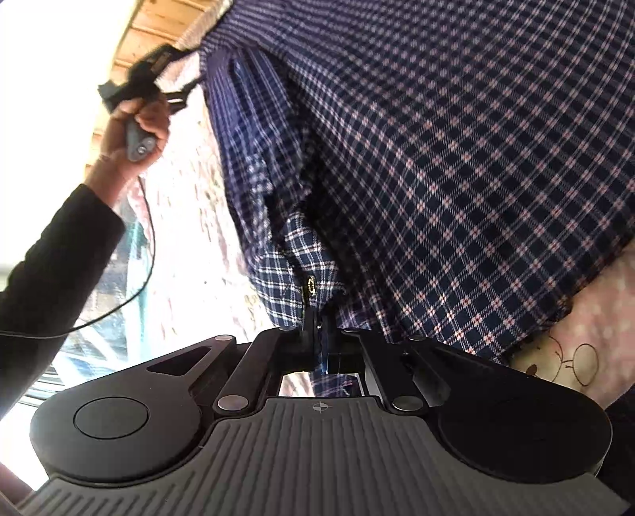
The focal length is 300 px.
camera range to pixel (148, 110) (cm) = 31.8
pixel (131, 387) z distance from camera (cm) = 6.1
how much farther pixel (302, 362) is than pixel (443, 499) (cm) = 5.8
